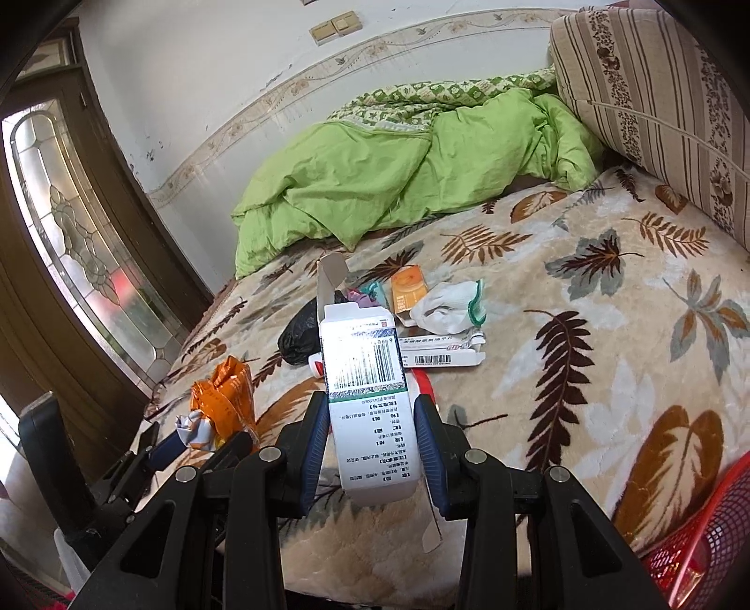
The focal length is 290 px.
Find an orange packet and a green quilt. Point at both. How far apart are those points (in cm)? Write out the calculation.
Orange packet: at (407, 282), depth ≈ 40.0 cm
Green quilt: at (404, 153), depth ≈ 59.2 cm
Difference across the image ≈ 34.5 cm
Depth difference = 59.2 - 40.0 = 19.2 cm
Distance = √(difference across the image² + depth difference²) = √(34.5² + 19.2²) = 39.5 cm
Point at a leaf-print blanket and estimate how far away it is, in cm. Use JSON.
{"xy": [615, 369], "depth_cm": 17.8}
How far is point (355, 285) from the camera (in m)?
0.51
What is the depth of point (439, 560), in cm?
14.9
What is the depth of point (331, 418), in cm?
11.3
